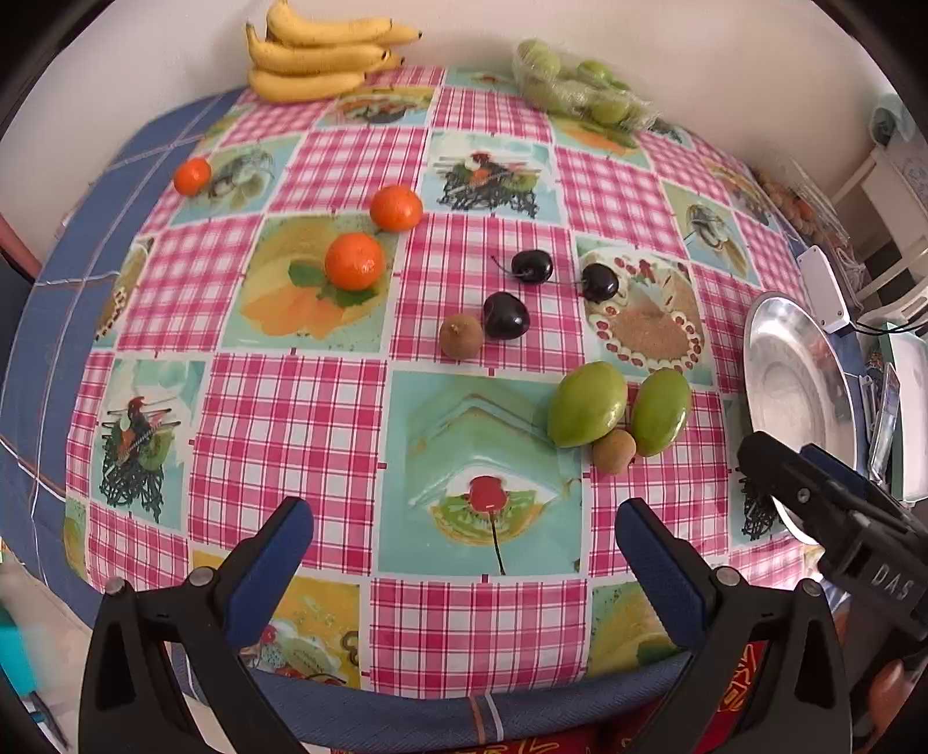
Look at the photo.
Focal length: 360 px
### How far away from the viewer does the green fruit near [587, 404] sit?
Roughly 17.9 centimeters from the viewpoint.

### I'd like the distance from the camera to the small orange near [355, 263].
Roughly 19.4 centimeters from the viewpoint.

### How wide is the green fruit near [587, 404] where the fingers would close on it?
About 3.8 centimeters.

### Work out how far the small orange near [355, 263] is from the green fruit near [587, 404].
About 15.4 centimeters.

